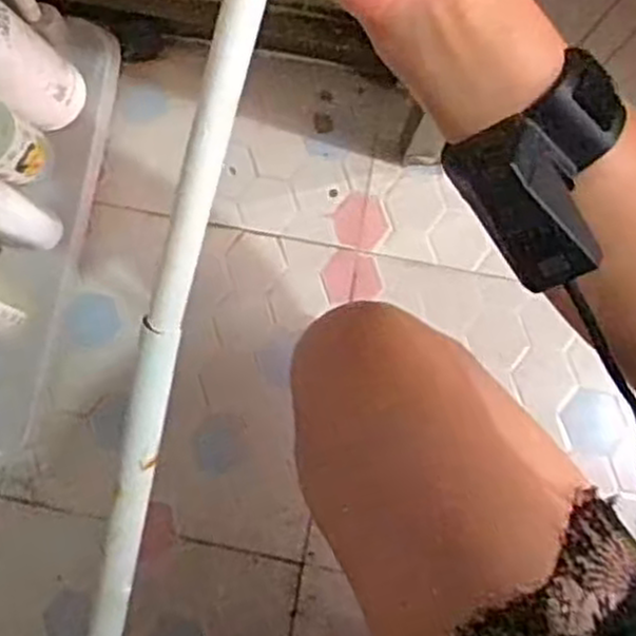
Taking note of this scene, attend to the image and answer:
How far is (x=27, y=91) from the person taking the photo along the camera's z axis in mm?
657

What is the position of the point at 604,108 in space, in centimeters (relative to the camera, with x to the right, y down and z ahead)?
(11.4, -8.4, 31.5)

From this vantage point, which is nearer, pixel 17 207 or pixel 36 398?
pixel 17 207

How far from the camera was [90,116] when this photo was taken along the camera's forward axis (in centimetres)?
76.6

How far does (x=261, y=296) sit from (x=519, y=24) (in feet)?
1.72

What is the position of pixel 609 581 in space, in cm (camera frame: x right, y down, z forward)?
(17.5, 15.4, 52.9)

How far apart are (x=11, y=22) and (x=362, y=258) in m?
0.40

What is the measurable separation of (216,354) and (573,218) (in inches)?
21.04

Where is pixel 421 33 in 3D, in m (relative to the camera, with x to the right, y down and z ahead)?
(0.040, -0.111, 0.300)

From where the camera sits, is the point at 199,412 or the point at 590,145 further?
the point at 199,412

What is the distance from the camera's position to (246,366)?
0.80m

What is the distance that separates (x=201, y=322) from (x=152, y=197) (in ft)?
0.45

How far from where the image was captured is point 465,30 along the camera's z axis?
29.9 cm

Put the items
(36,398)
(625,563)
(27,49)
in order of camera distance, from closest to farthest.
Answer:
(625,563) → (27,49) → (36,398)

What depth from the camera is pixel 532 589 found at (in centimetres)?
51.9

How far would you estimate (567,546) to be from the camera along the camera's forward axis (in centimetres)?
52.9

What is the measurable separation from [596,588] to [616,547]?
33 millimetres

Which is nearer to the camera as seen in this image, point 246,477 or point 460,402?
point 460,402

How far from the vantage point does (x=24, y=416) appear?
0.76 metres

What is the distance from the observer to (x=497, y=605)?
0.53 meters

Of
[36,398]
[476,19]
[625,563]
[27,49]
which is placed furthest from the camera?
[36,398]

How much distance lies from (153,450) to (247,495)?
0.41m

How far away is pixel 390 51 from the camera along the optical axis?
30.9 centimetres
